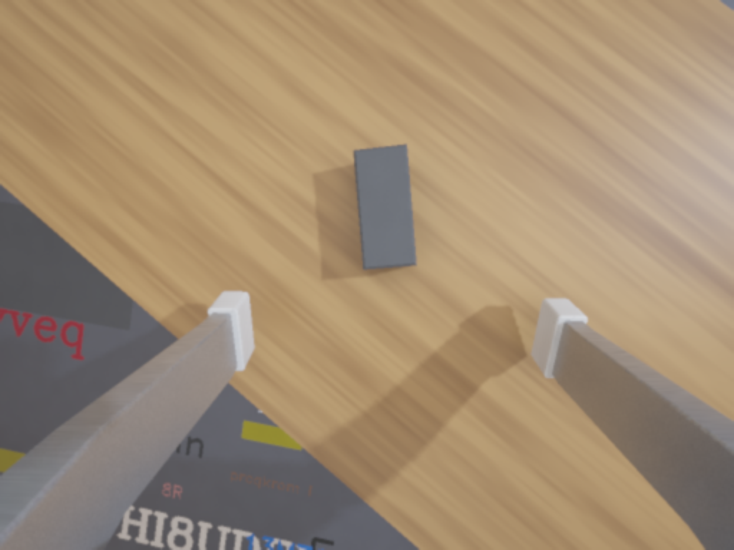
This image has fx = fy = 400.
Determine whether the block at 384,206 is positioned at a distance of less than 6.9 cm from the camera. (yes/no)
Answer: no
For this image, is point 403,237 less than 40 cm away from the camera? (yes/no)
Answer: yes
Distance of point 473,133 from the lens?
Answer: about 16.7 cm
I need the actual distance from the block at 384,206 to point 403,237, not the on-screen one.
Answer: about 1.3 cm
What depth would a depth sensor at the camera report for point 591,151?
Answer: about 16.3 cm
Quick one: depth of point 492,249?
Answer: about 16.8 cm
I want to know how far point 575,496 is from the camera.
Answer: about 16.8 cm
